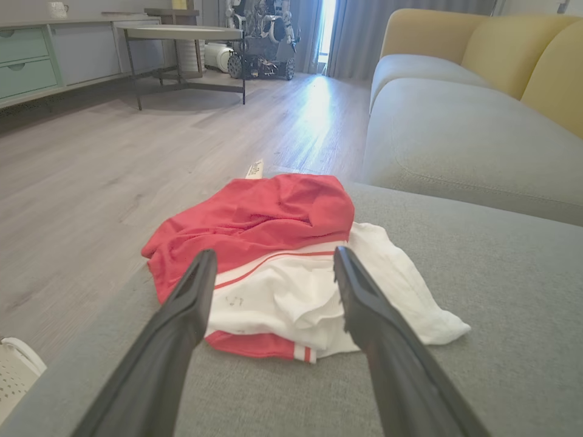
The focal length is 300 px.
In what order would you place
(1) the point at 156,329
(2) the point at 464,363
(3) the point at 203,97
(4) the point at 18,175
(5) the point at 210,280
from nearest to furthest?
(1) the point at 156,329 < (5) the point at 210,280 < (2) the point at 464,363 < (4) the point at 18,175 < (3) the point at 203,97

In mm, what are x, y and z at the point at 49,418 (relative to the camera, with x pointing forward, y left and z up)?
(168, 155, -129)

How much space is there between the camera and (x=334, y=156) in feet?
5.033

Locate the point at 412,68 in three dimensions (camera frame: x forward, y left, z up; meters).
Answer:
(1.784, -0.700, 0.875)

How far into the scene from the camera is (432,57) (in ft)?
7.580

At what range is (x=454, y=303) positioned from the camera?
25.0 centimetres

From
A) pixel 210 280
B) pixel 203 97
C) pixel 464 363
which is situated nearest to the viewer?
pixel 210 280

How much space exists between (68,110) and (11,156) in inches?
29.07

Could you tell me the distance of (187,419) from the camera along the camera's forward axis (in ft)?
0.555

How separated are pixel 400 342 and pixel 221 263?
20.3 centimetres

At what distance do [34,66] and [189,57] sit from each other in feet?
5.256

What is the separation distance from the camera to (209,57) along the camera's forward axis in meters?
3.254

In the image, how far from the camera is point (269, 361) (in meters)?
0.200

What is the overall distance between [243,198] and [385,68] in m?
1.990

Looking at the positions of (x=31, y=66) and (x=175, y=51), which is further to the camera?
(x=175, y=51)

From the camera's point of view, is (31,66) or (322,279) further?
(31,66)

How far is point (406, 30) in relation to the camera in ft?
8.145

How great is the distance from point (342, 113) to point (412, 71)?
627 mm

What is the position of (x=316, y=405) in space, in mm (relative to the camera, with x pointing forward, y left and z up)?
(179, -16, -117)

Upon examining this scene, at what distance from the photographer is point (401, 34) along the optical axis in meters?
2.509

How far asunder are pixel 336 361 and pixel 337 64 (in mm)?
3799

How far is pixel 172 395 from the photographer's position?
64 millimetres
